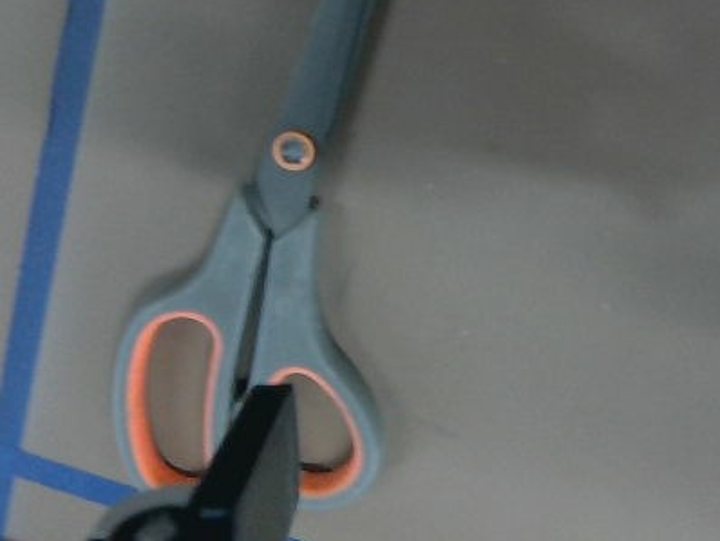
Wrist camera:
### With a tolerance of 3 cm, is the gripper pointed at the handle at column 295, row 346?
nope

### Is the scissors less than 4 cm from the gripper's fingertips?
nope

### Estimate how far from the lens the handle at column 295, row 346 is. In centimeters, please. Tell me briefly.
It's 22.5 cm away.

